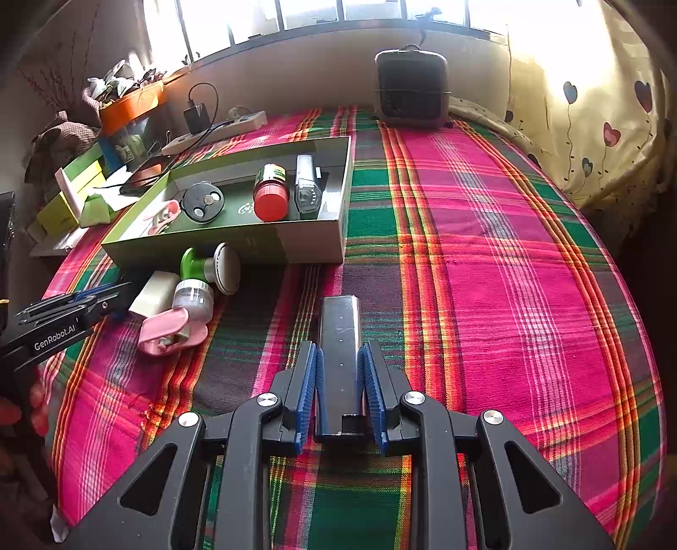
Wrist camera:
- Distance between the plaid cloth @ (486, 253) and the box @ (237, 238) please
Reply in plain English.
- The real-world distance between the plaid cloth @ (486, 253) and the box @ (237, 238) is approximately 17.1 cm.
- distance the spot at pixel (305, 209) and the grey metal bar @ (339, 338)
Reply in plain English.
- Straight-line distance, the spot at pixel (305, 209) to the grey metal bar @ (339, 338): 12.6 cm.
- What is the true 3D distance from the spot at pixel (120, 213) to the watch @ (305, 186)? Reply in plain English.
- The watch @ (305, 186) lies at a distance from the spot at pixel (120, 213) of about 35.1 cm.
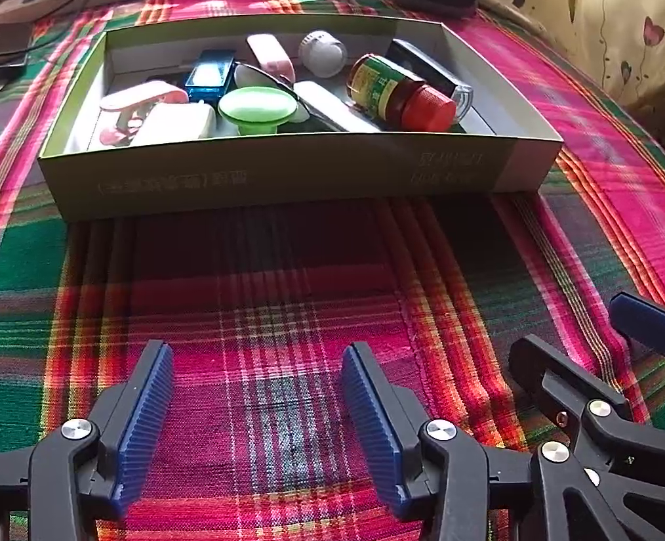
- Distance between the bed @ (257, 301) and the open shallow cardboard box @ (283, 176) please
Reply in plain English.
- The real-world distance between the bed @ (257, 301) and the open shallow cardboard box @ (283, 176) is approximately 5.0 cm.
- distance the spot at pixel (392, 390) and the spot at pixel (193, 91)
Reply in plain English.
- Straight-line distance, the spot at pixel (392, 390) to the spot at pixel (193, 91): 17.9 cm.
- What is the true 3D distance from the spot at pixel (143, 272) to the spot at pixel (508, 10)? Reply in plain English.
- The spot at pixel (508, 10) lies at a distance from the spot at pixel (143, 272) of about 59.6 cm.
